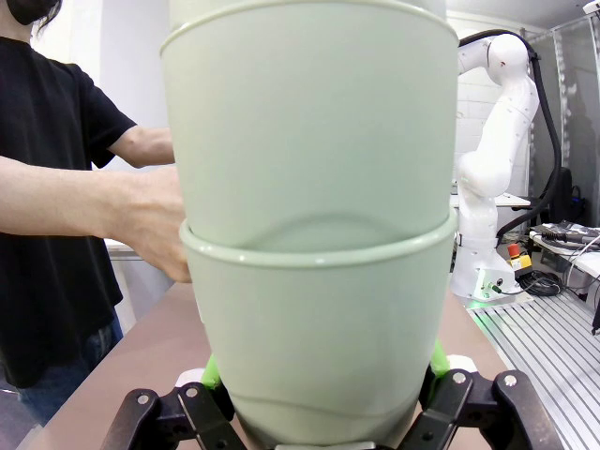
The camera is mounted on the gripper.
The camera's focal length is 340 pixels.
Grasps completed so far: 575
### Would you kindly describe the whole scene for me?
Pale green, cup-like containers are stacked right in front of the camera, with black and green gripper fingers around the lower one. A person in a black T-shirt stands on the left with an arm reaching toward the stack. A white robot arm stands in the background on the right, near a grooved metal surface and some cables.

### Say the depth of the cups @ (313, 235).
around 6.4 cm

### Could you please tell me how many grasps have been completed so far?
So far, 575 grasps have been completed.

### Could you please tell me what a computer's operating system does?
An operating system manages a computer's hardware and lets other programs run on it.

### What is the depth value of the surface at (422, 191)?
around 6.8 cm

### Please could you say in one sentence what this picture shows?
The picture shows a close-up of stacked pale green containers at a robot gripper, with a person on the left and a white robot arm on the right.

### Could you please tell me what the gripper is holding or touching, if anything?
The gripper's fingers are around a pale green, cup-like container that has another stacked in it.

